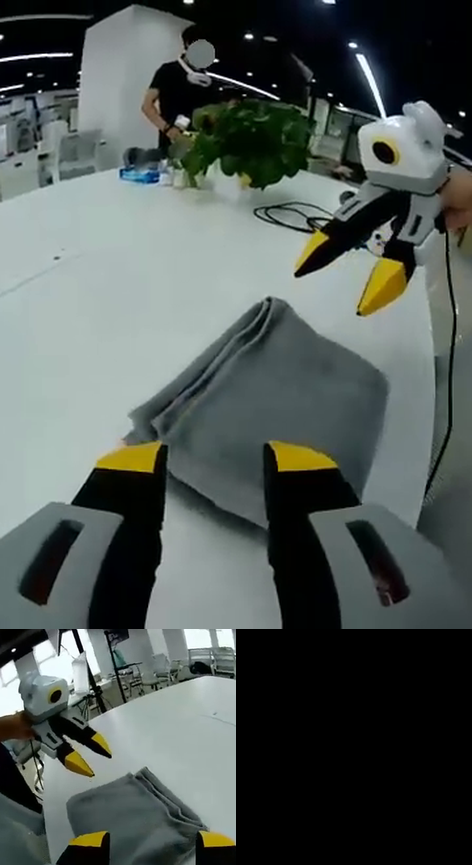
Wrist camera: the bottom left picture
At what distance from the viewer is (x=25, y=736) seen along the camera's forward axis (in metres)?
0.264

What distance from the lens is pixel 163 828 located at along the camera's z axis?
0.167m

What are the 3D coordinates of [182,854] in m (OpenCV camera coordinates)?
(0.067, 0.118, 0.130)

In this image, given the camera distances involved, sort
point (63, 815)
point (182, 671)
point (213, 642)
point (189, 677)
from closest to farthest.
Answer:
point (63, 815) → point (189, 677) → point (182, 671) → point (213, 642)

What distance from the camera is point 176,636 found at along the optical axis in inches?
138.12

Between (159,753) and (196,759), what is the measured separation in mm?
93

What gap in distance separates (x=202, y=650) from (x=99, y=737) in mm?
3125

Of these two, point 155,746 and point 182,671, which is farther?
point 182,671

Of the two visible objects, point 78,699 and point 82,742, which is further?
point 78,699

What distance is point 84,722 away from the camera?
0.284 meters

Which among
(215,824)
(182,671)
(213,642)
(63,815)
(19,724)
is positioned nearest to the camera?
(215,824)

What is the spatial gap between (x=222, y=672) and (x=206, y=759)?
109.66 inches

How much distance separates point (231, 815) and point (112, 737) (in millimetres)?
427

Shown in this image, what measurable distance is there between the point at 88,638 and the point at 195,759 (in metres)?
5.083

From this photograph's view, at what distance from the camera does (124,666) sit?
1.784m

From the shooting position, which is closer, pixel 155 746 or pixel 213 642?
pixel 155 746

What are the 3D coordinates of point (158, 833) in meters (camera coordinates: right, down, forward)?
(0.046, 0.105, 0.164)

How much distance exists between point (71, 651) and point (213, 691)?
4620 millimetres

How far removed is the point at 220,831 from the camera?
164 millimetres

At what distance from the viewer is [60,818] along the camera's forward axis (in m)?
0.309

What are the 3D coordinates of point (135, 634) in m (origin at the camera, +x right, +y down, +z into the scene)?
(0.336, -3.707, 4.082)

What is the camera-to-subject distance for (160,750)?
37.9cm

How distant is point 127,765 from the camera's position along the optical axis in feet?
1.234
